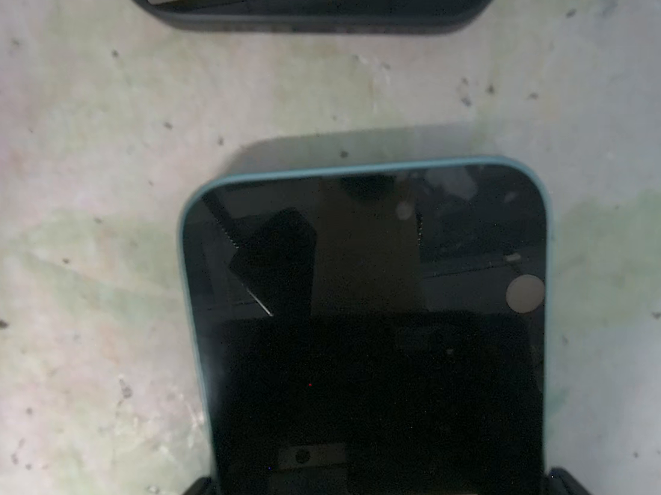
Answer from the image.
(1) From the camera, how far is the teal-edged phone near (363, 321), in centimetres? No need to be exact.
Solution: 8
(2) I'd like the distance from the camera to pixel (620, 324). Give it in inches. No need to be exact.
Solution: 3
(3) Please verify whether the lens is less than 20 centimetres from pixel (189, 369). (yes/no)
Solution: yes
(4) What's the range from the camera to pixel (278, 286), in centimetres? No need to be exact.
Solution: 8
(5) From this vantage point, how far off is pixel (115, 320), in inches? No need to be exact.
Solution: 4
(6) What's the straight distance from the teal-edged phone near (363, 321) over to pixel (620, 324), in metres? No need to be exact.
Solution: 0.06
